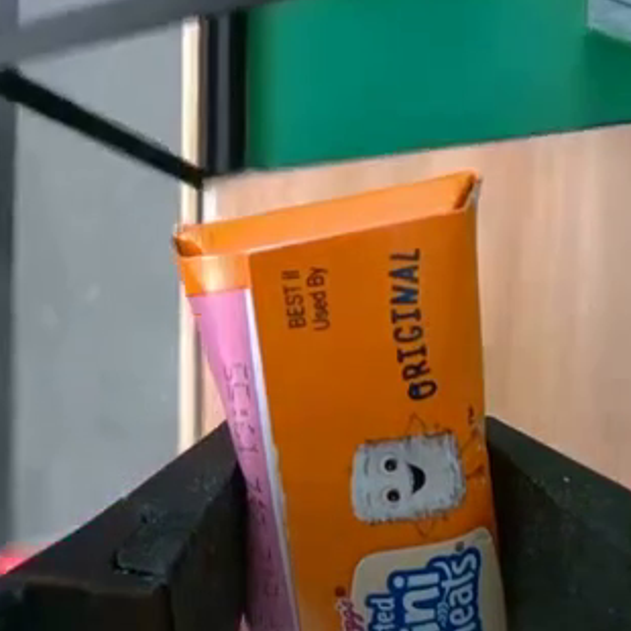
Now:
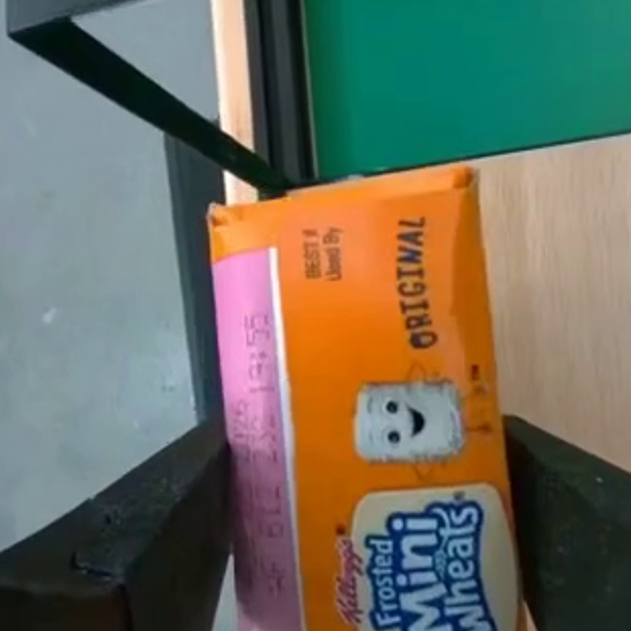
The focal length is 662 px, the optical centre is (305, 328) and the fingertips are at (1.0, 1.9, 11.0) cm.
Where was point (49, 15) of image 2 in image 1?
out of view
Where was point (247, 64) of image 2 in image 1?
[197, 85]
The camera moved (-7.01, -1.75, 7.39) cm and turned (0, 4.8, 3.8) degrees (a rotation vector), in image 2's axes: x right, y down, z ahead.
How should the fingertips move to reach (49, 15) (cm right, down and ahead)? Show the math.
In image 1: out of view, so can't triangulate
Estimated depth ≈ 10.6 cm
Right of the camera = (x − centre x) × depth / focal length = (49 − 305) × 10.6 / 662 = -4.1 cm
Down from the camera = (y − centre y) × depth / focal length = (15 − 328) × 10.6 / 662 = -5.0 cm
From the fingertips = (right, down, depth) − fingertips = (-4.1, -5.0, 10.6) − (1.0, 1.9, 11.0) = (-5.1, -6.9, -0.4) cm
Would closing now pinch that exact spot? no
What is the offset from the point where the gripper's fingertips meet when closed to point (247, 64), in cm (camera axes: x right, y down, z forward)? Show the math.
In image 1: (197, 85)
Lens distortion: small
With the camera's turn undone = (197, 85) rotated by (0, -4.8, -3.8) degrees = (123, 90)
Disparity in x = 123 − 247 = -124 px
Pixels from centre = 123 − 305 = -182 px
Depth = (focal length × move right − pixels from centre × move ahead) / disparity = (662 × (-7.01) − (-182) × 7.39) / (-124) = (-4640.62 − (-1344.98)) / (-124) = -3295.64 / (-124) = 26.6 cm
Right of the camera = (x − centre x) × depth / focal length = (247 − 305) × 26.6 / 662 = -2.3 cm
Down from the camera = (y − centre y) × depth / focal length = (64 − 328) × 26.6 / 662 = -10.6 cm
From the fingertips = (right, down, depth) − fingertips = (-2.3, -10.6, 26.6) − (1.0, 1.9, 11.0) = (-3.3, -12.5, 15.6) cm
Would closing now pinch that exact spot? no
